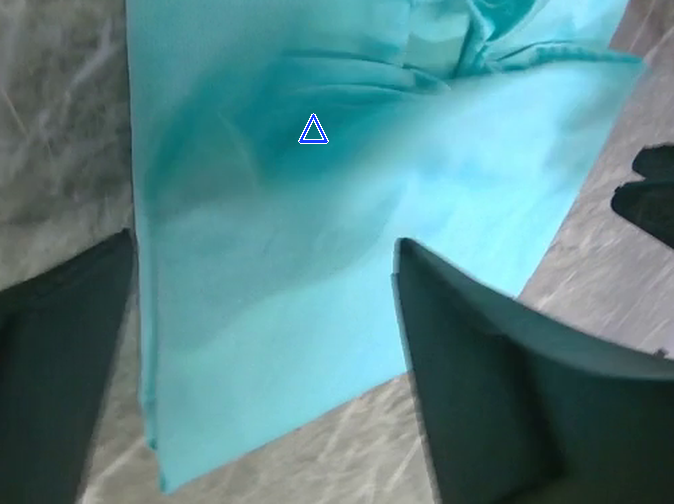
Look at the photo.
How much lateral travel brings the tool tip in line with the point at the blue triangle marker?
The left/right displacement of the point at the blue triangle marker relative to the tool tip is 0.6 inches to the right.
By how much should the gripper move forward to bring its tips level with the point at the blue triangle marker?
The fingertips would draw even with the point at the blue triangle marker after a forward move of 2.1 inches.
